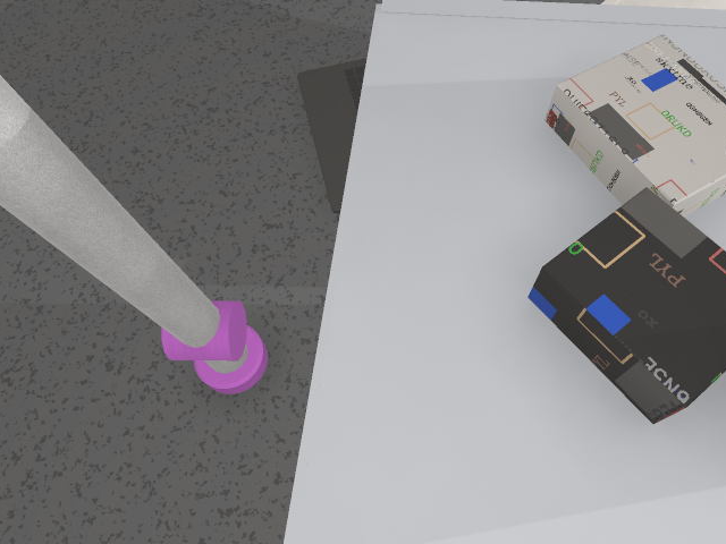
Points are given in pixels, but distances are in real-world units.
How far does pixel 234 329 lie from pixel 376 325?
1.375ft

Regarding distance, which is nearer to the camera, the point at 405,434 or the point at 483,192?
the point at 405,434

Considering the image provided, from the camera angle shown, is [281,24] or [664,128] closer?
[664,128]

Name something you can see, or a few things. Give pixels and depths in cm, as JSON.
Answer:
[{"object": "box", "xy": [656, 304], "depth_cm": 20.4}]

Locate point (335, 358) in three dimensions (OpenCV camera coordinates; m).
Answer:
(-0.012, 0.037, 0.237)

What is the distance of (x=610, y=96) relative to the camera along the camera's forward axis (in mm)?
257

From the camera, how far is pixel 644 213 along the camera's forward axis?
222 mm

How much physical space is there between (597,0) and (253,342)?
903 millimetres

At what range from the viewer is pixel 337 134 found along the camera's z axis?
35.73 inches

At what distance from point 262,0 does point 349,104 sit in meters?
0.342

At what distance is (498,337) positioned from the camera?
0.236m

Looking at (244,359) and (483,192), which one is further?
(244,359)

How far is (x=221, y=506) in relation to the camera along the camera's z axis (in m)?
0.673

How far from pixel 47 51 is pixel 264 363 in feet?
2.563

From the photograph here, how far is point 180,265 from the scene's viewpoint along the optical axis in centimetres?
83.0

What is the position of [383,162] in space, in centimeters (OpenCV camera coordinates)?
(1.1, -5.6, 28.3)

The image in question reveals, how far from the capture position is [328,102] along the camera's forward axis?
3.086 feet

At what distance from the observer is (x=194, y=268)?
0.826m
